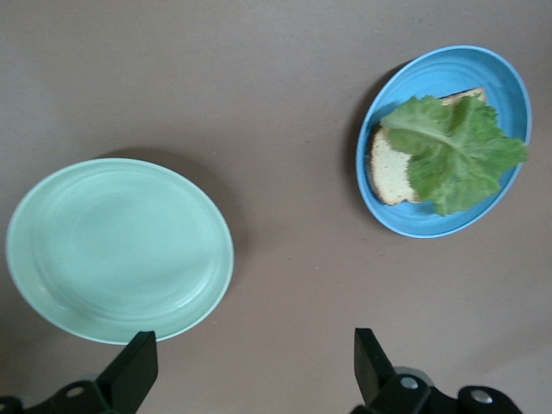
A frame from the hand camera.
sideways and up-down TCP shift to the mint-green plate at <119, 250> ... Left by 150 mm and up by 7 mm.
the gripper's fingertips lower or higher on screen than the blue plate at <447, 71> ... Lower.
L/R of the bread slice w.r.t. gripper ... Right.
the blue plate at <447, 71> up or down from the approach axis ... Up.
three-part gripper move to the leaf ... Right by 185 mm, up by 111 mm and forward by 172 mm.
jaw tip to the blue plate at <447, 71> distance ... 317 mm.
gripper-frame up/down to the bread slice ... Up by 85 mm.
